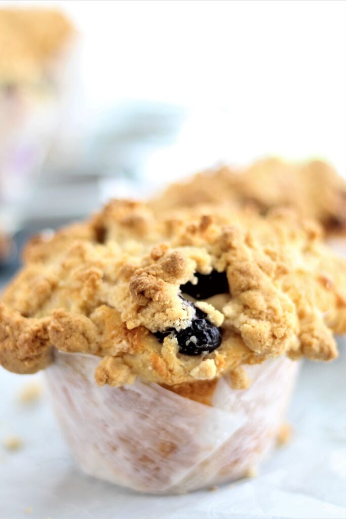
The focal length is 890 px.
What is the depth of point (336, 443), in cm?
26.1
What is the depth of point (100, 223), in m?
0.267
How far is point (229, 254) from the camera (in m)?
0.232
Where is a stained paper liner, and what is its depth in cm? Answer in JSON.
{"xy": [168, 427], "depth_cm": 22.8}
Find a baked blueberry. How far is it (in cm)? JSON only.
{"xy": [195, 336], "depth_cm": 21.3}
